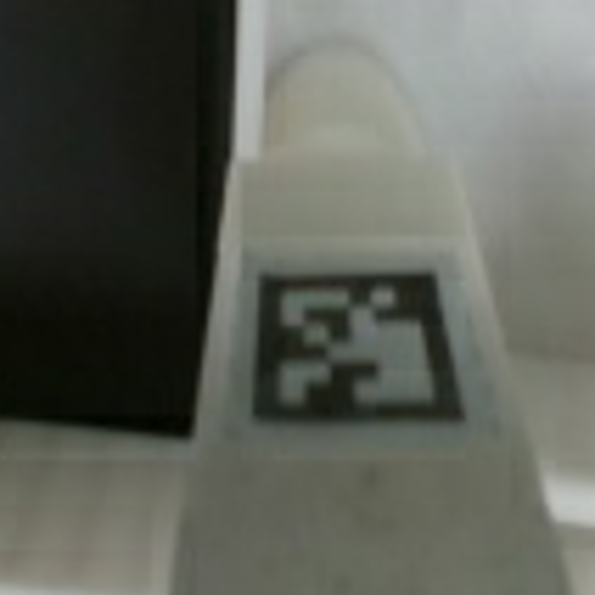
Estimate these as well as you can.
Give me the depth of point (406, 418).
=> 78 millimetres
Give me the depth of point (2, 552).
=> 146 millimetres
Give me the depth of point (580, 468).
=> 144 millimetres
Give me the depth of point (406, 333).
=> 86 millimetres
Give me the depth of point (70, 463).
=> 161 millimetres
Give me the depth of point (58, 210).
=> 159 millimetres
